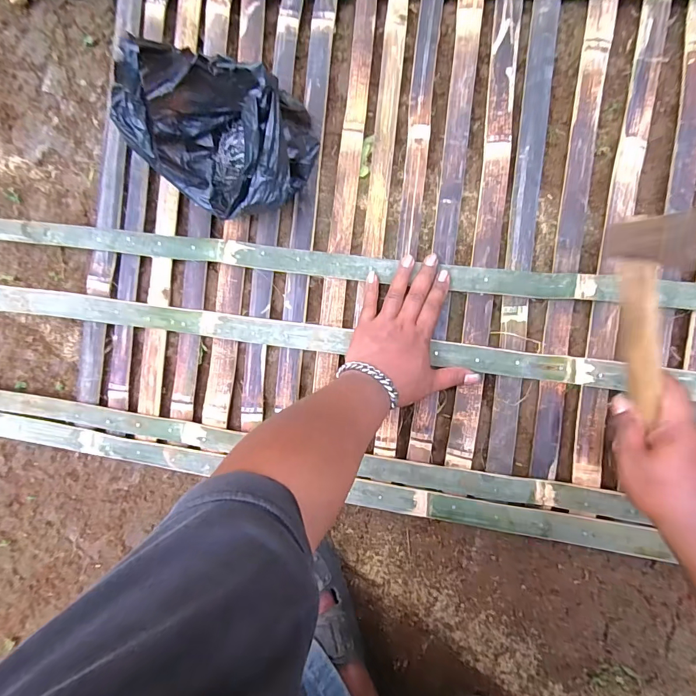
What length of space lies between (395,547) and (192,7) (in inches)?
29.02

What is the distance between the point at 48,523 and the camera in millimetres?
592

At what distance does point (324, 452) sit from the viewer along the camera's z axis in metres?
0.272

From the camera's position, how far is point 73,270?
58.5 cm

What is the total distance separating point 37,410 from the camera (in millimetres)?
561

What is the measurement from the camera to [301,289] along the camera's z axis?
51.4 centimetres

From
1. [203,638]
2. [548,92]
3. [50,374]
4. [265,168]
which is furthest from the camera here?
[50,374]

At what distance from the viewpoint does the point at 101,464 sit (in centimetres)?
57.7

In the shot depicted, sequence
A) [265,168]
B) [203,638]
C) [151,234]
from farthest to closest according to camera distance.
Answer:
[151,234]
[265,168]
[203,638]

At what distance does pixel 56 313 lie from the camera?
1.838 feet

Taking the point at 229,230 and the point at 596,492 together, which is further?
the point at 229,230

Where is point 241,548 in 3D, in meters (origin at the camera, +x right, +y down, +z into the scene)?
(-0.051, 0.097, 0.198)

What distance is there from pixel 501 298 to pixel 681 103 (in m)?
0.290

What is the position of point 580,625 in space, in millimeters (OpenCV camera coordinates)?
(274, 327, 477)

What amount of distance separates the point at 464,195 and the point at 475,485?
348 millimetres

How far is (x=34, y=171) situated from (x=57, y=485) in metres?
0.454

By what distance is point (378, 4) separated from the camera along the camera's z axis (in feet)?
1.644

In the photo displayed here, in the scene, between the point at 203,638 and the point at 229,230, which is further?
the point at 229,230

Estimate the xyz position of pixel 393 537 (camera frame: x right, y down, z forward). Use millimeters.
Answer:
(57, 238, 512)

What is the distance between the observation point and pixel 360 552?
1.695ft

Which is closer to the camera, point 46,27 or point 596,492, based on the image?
point 596,492

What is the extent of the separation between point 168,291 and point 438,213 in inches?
14.20

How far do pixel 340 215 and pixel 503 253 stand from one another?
20.2 centimetres
